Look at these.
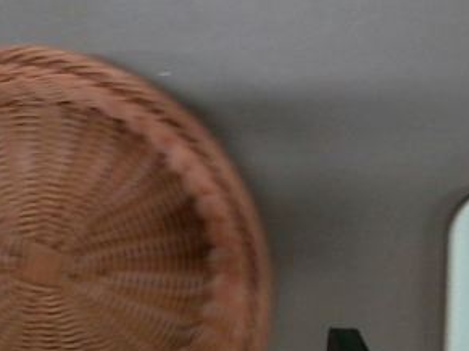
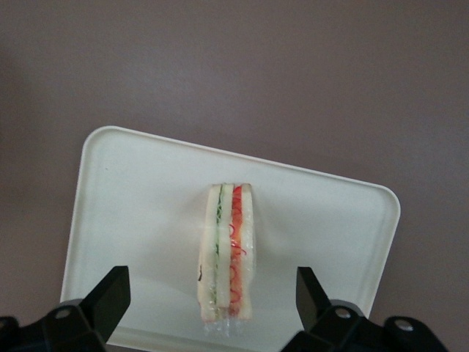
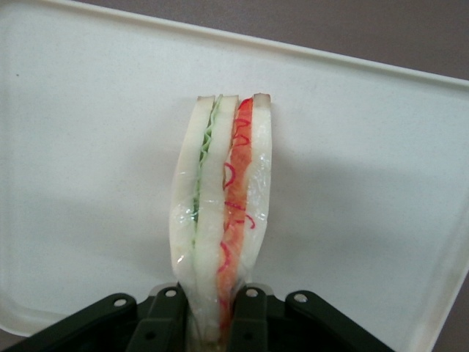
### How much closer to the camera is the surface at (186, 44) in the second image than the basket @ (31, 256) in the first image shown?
97 mm

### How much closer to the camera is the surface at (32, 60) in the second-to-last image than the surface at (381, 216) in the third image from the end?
107 mm

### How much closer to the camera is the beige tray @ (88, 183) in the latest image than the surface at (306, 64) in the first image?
178 mm

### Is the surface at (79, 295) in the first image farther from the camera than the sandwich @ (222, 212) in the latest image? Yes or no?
yes

